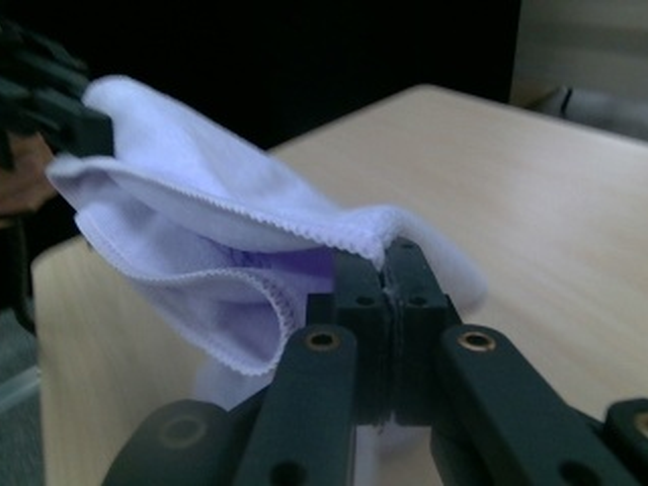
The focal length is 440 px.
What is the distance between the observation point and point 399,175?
0.496 m

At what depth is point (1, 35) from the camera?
225 millimetres

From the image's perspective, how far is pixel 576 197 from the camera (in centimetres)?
40.3

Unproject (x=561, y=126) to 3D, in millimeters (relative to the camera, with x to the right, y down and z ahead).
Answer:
(280, -137, 510)

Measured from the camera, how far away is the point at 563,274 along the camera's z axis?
33.4cm

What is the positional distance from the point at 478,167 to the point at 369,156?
13.3 centimetres

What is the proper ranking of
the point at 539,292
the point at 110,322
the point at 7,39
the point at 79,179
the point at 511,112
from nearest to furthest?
1. the point at 79,179
2. the point at 7,39
3. the point at 539,292
4. the point at 110,322
5. the point at 511,112

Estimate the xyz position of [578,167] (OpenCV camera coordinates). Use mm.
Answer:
(259, -78, 441)

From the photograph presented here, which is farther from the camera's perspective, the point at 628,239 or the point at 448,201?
the point at 448,201

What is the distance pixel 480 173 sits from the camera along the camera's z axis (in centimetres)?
46.8

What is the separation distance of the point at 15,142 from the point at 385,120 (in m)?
0.475

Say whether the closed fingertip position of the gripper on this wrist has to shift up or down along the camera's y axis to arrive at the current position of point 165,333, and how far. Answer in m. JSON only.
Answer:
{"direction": "down", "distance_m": 0.069}

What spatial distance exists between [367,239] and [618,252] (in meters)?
0.320

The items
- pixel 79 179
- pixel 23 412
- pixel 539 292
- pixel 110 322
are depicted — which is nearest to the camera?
pixel 79 179

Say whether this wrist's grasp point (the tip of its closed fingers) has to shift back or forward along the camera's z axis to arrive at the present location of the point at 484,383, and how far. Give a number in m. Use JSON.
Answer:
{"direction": "back", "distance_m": 0.053}

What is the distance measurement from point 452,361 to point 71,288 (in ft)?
1.567

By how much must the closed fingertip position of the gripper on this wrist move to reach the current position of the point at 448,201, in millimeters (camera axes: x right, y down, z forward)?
(113, -48, 326)

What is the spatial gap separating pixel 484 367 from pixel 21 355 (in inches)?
63.63

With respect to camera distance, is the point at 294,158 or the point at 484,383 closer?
the point at 484,383

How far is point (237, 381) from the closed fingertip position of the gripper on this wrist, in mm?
233

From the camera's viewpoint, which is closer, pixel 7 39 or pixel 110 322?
pixel 7 39

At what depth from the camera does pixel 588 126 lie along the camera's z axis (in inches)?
67.71

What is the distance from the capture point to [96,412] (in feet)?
1.061

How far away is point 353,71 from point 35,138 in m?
0.943

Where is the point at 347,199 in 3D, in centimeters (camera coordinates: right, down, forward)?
(2.6, -4.7, 47.8)

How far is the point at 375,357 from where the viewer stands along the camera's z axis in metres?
0.079

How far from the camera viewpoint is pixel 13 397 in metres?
1.213
